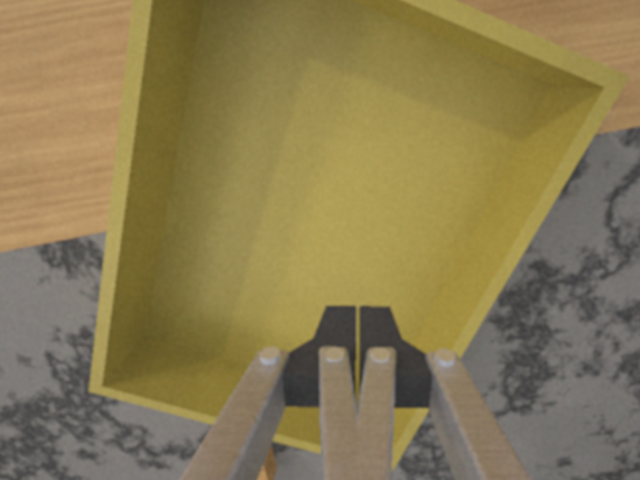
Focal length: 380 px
Can you tell how far the bin at x=320, y=170 is from the camera in centimeters? Reply in plain English.
The camera is 22.0 cm from the bin at x=320, y=170.
Can you tell how far the point at x=439, y=92 is from the camera in centimeters? Reply in plain English.
The camera is 19.5 cm from the point at x=439, y=92.
Can you tell how far the point at x=156, y=61 is from the camera in centimeters? Reply in plain English.
The camera is 17.0 cm from the point at x=156, y=61.
Can you tell how far the point at x=122, y=183 is from the camera in centimeters? Reply in plain English.
The camera is 18.5 cm from the point at x=122, y=183.
Can you tell how far the point at x=562, y=234 is from the camera in centimeters? Reply in plain English.
The camera is 22.1 cm from the point at x=562, y=234.
